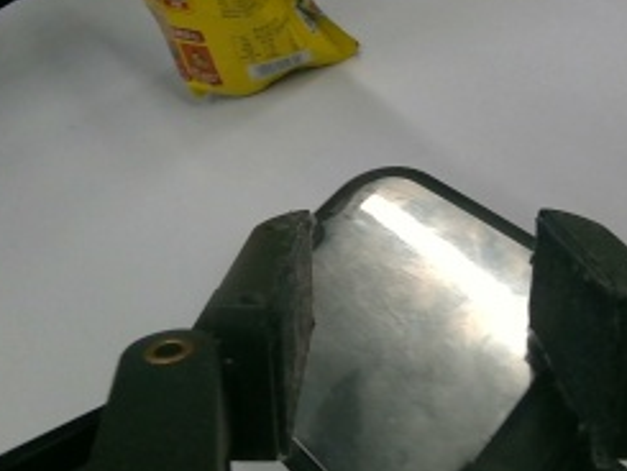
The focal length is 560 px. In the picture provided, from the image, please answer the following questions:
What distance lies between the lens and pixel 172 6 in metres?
0.273

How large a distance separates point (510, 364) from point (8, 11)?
482 millimetres

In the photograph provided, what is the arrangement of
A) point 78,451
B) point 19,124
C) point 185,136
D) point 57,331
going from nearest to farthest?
point 78,451
point 57,331
point 185,136
point 19,124

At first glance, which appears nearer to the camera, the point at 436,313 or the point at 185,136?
the point at 436,313

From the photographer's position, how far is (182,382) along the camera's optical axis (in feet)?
0.213

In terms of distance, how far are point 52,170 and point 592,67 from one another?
0.978 feet

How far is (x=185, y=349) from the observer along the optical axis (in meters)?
0.071

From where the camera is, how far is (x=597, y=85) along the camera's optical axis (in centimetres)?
25.2

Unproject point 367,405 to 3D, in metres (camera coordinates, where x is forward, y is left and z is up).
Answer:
(0.122, -0.012, -0.037)

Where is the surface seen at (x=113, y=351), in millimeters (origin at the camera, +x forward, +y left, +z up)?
(253, 85, -50)

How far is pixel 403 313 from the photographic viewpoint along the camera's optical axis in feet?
0.431

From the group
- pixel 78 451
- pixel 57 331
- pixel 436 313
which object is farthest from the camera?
pixel 57 331

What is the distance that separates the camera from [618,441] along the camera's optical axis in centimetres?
7.1

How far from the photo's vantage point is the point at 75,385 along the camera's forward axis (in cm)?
24.9

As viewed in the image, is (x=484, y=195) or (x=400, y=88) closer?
(x=484, y=195)

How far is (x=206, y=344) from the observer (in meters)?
0.071

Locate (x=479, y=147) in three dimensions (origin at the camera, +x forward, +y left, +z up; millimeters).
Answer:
(252, -78, 41)

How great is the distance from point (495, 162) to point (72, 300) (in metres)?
0.207

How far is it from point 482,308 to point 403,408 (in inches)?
1.15

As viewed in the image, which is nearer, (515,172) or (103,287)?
(515,172)

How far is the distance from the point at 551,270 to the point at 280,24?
221 mm

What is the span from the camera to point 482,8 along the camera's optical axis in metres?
0.306

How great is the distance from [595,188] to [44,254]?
0.266 m
